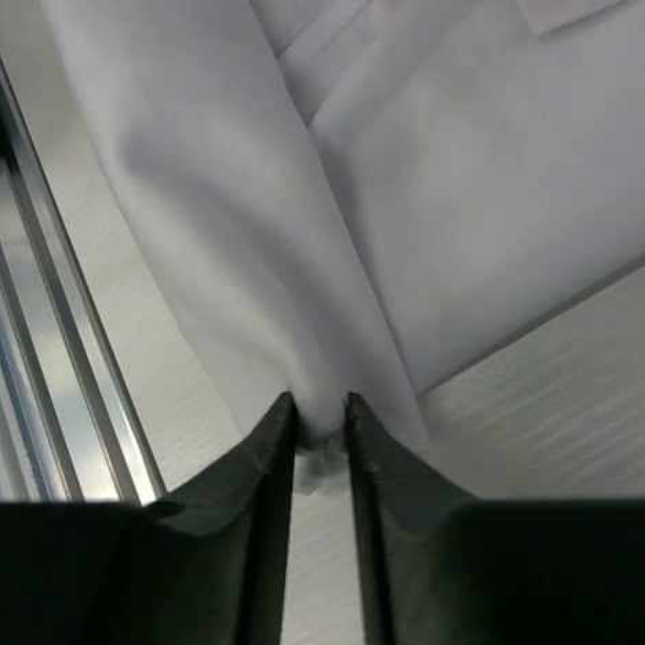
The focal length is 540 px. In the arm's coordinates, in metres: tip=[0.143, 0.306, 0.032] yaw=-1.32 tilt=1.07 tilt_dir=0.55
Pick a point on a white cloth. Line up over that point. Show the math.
White cloth: pixel (505, 164)
Spot straight below the gripper: (320, 407)
Error right in the image ≈ 0.049 m
Error up in the image ≈ 0.067 m
Image right, in the arm's axes = (cos(yaw), sin(yaw)) = (cos(-1.32), sin(-1.32)) = (0.248, -0.969)
Image up, in the arm's axes = (-sin(yaw), cos(yaw)) = (0.969, 0.248)
Move = error right · image right + error up · image up = 0.049 · (0.248, -0.969) + 0.067 · (0.969, 0.248) = (0.077, -0.031) m
Goal = tip + move = (0.143, 0.306) + (0.077, -0.031) = (0.220, 0.275) m
Distance to move = √(0.077² + (-0.031)²) = 0.083 m
Lined up to begin with (within 0.02 m)? 0.083 ≥ 0.02, so no
